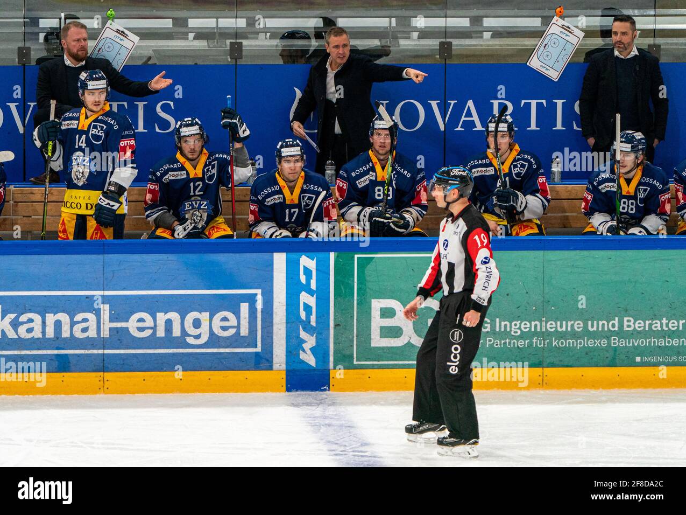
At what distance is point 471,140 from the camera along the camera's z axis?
20.3 m

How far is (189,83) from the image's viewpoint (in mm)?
20217

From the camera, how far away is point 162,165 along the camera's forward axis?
17.3 metres

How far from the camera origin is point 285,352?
49.1 feet

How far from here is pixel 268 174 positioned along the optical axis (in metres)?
17.0

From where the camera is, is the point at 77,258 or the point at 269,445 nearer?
the point at 269,445

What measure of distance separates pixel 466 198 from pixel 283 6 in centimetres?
828

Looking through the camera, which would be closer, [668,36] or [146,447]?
[146,447]

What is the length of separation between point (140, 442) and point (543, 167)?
30.1 ft

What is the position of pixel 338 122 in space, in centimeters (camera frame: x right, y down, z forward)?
(-4, -129, 1905)

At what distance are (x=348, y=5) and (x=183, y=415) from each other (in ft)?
24.0

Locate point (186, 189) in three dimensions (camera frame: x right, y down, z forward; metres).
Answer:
(-1.35, -0.59, 17.22)

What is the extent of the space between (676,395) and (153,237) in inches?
188

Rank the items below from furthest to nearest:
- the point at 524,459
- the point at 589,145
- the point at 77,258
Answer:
the point at 589,145 > the point at 77,258 > the point at 524,459

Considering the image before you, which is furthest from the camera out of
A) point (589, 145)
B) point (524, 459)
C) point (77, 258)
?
point (589, 145)

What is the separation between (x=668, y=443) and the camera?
12.4 m

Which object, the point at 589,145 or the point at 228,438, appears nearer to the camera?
the point at 228,438

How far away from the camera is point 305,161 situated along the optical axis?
19312mm

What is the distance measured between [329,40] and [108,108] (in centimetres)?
248

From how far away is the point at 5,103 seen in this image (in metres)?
19.9

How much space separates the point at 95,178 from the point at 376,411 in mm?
4300

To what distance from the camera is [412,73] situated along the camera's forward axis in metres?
18.1

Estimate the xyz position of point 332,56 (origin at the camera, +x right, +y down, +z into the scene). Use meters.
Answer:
(-0.10, -1.89, 18.72)
